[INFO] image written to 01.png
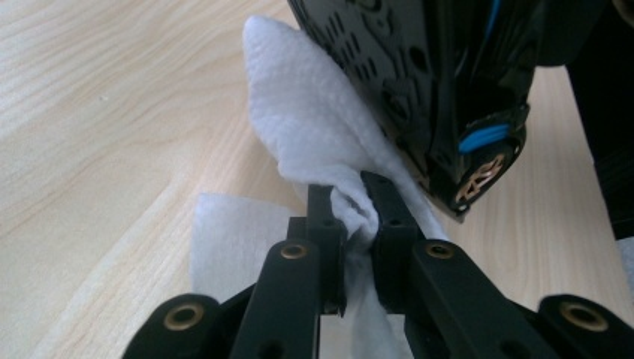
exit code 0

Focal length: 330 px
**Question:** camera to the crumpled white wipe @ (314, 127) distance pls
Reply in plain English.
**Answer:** The range from the camera to the crumpled white wipe @ (314, 127) is 4.2 inches.

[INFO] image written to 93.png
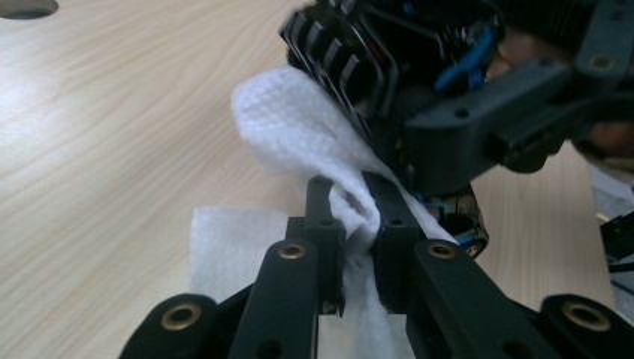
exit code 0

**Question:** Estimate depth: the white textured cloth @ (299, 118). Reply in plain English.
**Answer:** From where the picture was taken, the white textured cloth @ (299, 118) is about 4.4 inches away.

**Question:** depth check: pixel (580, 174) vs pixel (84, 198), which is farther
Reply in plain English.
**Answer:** Of pixel (580, 174) and pixel (84, 198), the one with the larger depth is pixel (580, 174).

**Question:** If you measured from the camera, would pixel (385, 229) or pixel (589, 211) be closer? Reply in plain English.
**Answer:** From the camera's viewpoint, the closer of pixel (385, 229) and pixel (589, 211) is pixel (385, 229).

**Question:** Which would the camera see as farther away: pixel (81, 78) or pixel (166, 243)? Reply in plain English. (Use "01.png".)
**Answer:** Measured from the camera, the farther of pixel (81, 78) and pixel (166, 243) is pixel (81, 78).

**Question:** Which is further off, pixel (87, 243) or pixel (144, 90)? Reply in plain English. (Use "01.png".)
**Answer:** Ranking pixel (87, 243) and pixel (144, 90) by depth, the farther comes out as pixel (144, 90).

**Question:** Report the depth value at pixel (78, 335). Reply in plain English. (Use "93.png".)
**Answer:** From the lens, pixel (78, 335) is about 5.7 inches away.

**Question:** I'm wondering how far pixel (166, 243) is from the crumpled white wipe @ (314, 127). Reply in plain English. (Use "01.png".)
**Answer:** The vector from the crumpled white wipe @ (314, 127) to pixel (166, 243) has a length of 2.7 inches.

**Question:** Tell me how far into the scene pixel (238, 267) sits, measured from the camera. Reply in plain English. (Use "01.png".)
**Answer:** The camera is separated from pixel (238, 267) by 3.9 inches.

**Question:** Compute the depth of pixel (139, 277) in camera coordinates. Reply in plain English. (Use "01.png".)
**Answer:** Pixel (139, 277) sits 4.3 inches from the camera.

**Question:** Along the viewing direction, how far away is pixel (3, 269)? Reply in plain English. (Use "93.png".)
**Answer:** The estimated depth of pixel (3, 269) from the camera is 6.0 inches.

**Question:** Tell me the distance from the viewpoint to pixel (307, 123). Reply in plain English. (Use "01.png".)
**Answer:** The distance between the lens and pixel (307, 123) is 4.3 inches.

